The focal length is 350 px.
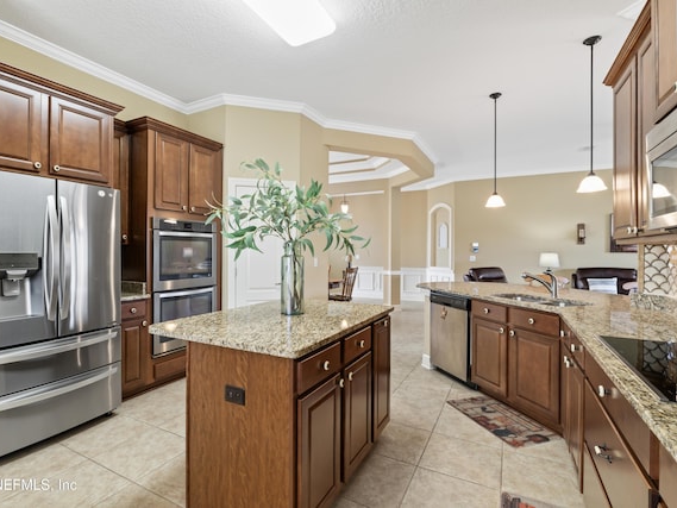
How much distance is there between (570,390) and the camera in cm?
196

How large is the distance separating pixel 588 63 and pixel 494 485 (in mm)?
3494

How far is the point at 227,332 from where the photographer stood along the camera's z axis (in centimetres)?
153

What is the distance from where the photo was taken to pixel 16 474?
1901 mm

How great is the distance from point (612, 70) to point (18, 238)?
3.82 meters

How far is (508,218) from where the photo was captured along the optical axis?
737 centimetres

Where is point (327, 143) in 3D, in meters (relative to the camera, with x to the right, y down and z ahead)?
(-0.14, -1.42, 4.47)

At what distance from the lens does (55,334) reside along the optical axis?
2181 mm

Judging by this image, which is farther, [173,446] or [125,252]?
[125,252]

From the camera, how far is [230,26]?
8.52 ft

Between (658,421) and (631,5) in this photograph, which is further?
(631,5)

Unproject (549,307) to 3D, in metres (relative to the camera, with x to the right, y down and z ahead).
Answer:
(1.44, 0.37, 2.44)

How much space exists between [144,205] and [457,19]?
2.92 metres

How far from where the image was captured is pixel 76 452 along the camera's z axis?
2.12m

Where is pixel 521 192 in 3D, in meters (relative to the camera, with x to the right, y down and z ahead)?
(3.75, -1.27, 7.28)

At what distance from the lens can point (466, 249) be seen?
306 inches

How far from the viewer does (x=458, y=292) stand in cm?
328

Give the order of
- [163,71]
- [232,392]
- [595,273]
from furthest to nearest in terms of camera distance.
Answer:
[595,273] → [163,71] → [232,392]

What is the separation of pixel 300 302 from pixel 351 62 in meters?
2.33

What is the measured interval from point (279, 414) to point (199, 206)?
2.71 metres

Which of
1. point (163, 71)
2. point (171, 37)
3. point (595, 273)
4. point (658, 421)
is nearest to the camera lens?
point (658, 421)

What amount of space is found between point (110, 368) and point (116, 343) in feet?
0.60
